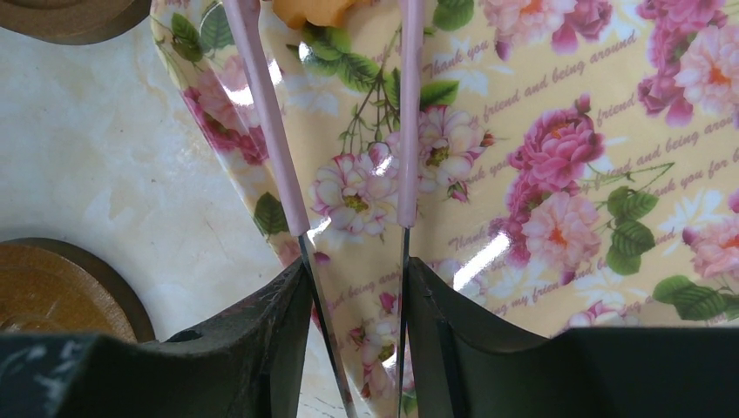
**Question:** left or right of the jaws: the floral tray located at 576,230
(A) right (B) left
**Answer:** A

**Question:** Say whether the arm needs to shift left or right to align with the brown saucer located at 65,293.
(A) right (B) left
**Answer:** B

